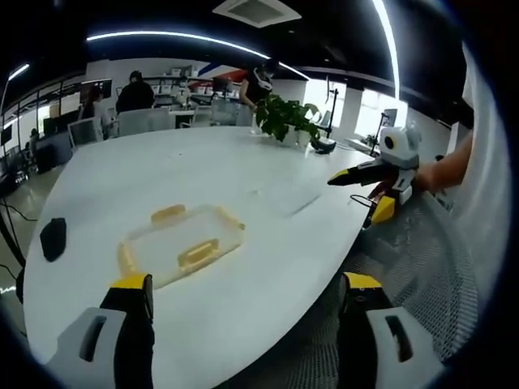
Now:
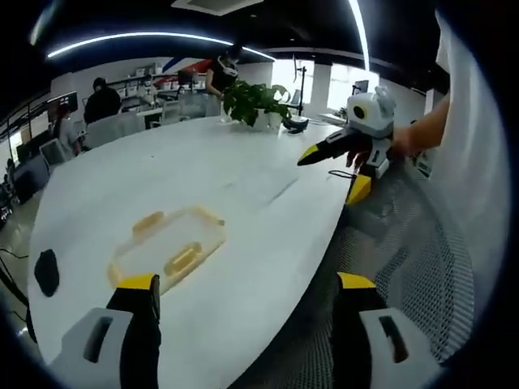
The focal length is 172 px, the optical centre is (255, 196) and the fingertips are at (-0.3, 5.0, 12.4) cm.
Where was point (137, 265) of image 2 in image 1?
[149, 250]
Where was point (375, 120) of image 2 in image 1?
[403, 151]
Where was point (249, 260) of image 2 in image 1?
[263, 265]
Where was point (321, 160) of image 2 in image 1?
[350, 183]
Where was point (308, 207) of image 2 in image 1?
[327, 226]
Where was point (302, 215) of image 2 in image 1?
[320, 232]
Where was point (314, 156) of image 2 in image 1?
[343, 178]
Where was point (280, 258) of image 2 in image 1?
[294, 268]
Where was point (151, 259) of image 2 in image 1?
[165, 247]
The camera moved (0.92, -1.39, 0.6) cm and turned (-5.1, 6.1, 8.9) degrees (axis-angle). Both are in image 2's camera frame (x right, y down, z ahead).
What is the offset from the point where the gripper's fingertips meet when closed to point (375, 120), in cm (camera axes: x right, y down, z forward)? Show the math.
In image 1: (403, 151)
Lens distortion: too large to triangulate
Estimated depth ≈ 19.8 cm
Right of the camera ≈ 18.6 cm
Down from the camera ≈ -11.8 cm
From the fingertips = (right, down, depth) - fingertips = (18.6, -11.8, 19.8) - (-0.3, 5.0, 12.4) = (18.9, -16.8, 7.4) cm
Between the fingers? no
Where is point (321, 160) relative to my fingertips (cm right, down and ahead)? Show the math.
In image 1: (350, 183)
Lens distortion: too large to triangulate
Estimated depth ≈ 29.8 cm
Right of the camera ≈ 12.2 cm
Down from the camera ≈ -6.7 cm
From the fingertips = (right, down, depth) - fingertips = (12.2, -6.7, 29.8) - (-0.3, 5.0, 12.4) = (12.5, -11.7, 17.4) cm
Between the fingers? no
